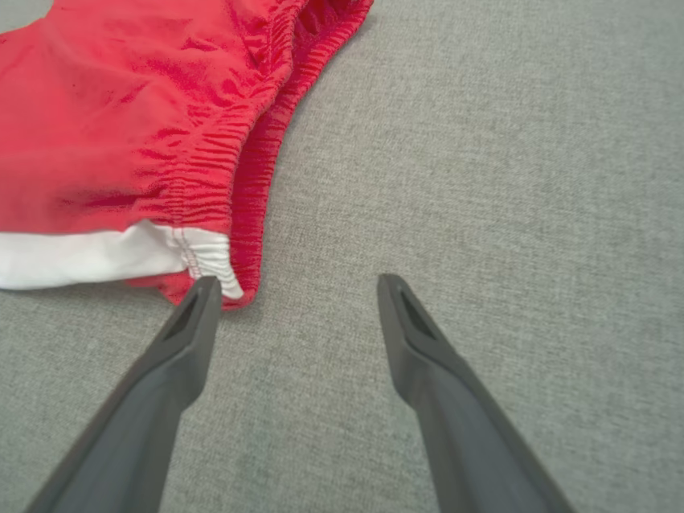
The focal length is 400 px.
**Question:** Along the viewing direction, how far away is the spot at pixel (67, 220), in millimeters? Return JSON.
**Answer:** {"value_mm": 130}

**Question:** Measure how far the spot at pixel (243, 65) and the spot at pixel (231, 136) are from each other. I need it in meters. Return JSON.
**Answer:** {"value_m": 0.066}

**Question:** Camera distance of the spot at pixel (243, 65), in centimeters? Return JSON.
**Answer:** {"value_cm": 17.0}

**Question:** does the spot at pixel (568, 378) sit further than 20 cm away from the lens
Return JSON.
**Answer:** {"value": false}

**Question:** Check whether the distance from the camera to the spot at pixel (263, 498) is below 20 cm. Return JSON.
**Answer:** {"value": true}

